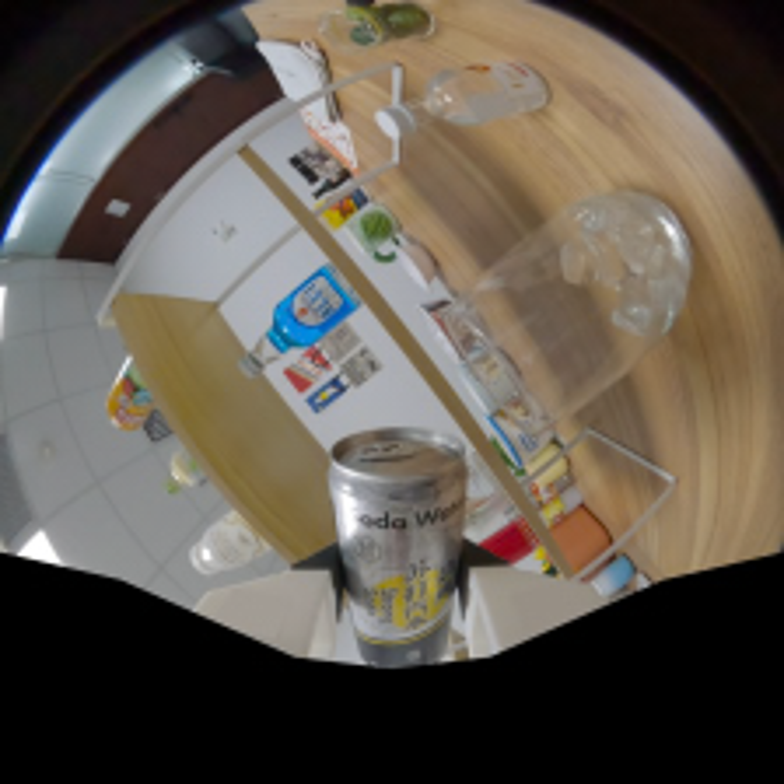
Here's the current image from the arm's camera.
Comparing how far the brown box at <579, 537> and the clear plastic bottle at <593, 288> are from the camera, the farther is the brown box.
